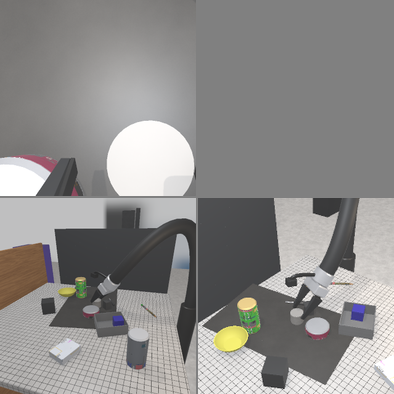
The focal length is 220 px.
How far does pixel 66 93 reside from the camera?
0.182 m

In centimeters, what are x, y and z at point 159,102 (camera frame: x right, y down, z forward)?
(4.6, 0.3, 16.4)

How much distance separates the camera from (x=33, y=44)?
0.641ft

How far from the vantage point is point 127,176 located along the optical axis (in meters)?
0.122

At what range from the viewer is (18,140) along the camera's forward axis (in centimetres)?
18.4

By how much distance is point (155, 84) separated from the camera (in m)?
0.167

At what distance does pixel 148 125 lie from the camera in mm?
124

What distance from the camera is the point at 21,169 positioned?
0.141 metres

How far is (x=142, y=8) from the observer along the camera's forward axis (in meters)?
0.180

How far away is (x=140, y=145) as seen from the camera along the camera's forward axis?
4.85 inches
